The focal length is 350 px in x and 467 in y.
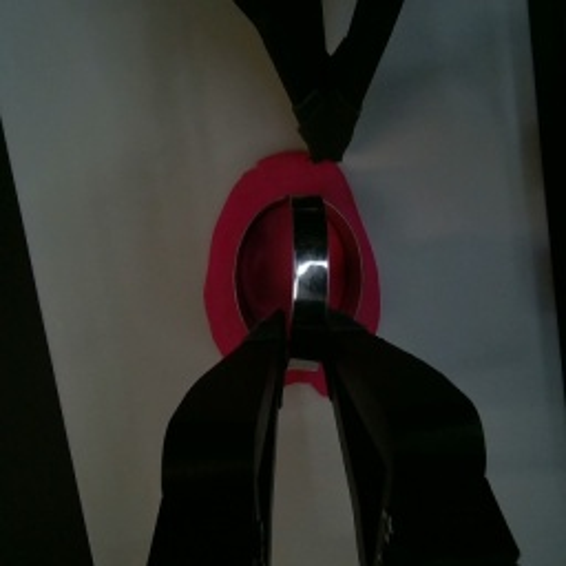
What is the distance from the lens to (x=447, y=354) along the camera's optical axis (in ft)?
0.576

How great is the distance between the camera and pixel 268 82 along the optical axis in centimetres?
16.7

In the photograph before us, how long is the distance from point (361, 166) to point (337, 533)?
0.144 meters

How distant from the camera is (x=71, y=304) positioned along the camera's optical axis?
0.177 metres

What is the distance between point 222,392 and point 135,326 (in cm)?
11.1

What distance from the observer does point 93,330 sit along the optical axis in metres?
0.178

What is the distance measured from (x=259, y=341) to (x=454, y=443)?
0.193 ft

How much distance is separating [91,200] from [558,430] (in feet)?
0.836

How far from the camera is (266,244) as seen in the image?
16.1 cm

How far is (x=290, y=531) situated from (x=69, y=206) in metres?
0.171

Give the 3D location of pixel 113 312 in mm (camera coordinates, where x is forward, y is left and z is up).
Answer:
(177, 86, -11)

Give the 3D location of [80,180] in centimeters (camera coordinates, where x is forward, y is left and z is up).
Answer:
(17.2, 10.0, 3.9)

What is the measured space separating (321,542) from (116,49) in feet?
0.710

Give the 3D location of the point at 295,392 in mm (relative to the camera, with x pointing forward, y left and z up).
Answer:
(178, -7, -42)

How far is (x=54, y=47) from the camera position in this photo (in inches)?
6.60

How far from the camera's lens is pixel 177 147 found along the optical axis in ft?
0.558

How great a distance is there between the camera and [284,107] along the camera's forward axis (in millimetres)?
168

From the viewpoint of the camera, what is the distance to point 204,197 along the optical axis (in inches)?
6.76
